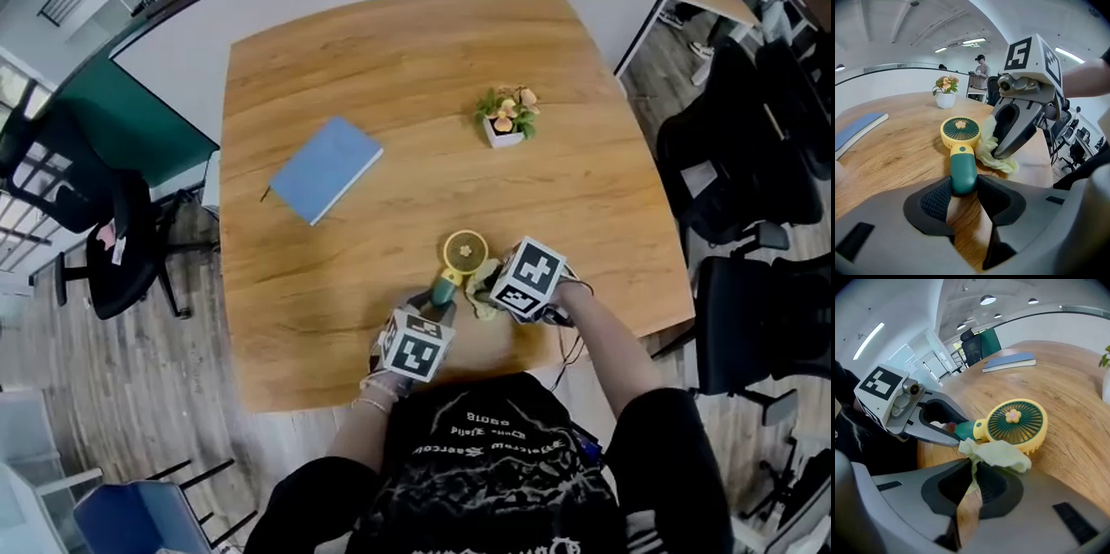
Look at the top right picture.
Looking through the camera, the point at column 1014, row 122 is about 11.4 centimetres away.
In camera coordinates, the point at column 899, row 89 has a depth of 47.0 centimetres.
Measured from the camera, the closer of the point at column 1008, row 158 and the point at column 935, row 179 is the point at column 935, row 179.
The point at column 1002, row 151 sits 11.5 centimetres from the camera.
